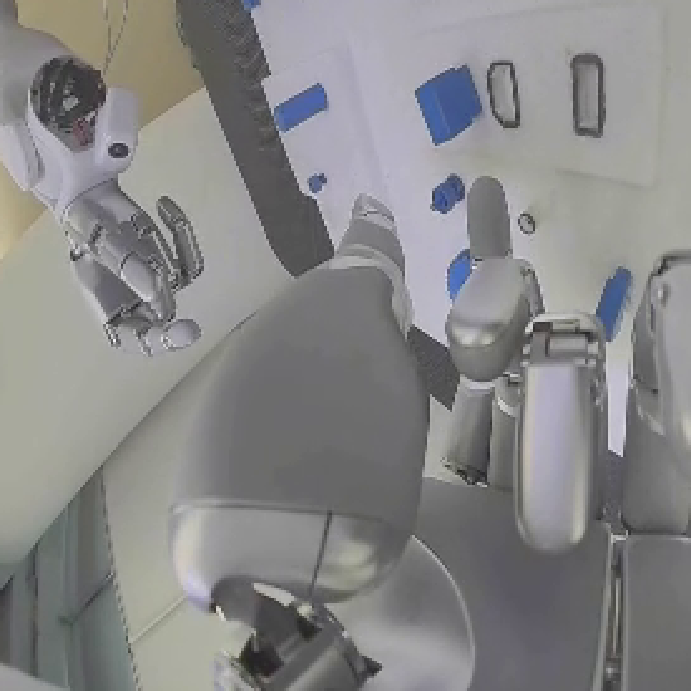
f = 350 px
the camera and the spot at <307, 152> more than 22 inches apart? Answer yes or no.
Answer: No
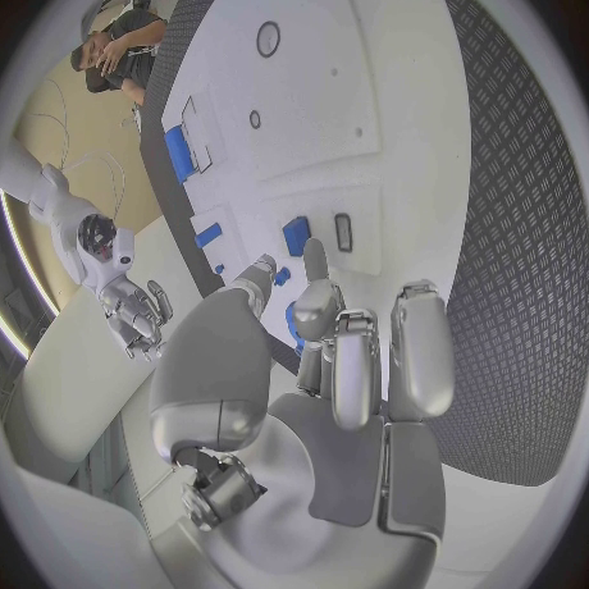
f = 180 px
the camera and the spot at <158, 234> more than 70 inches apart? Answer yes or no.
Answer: No
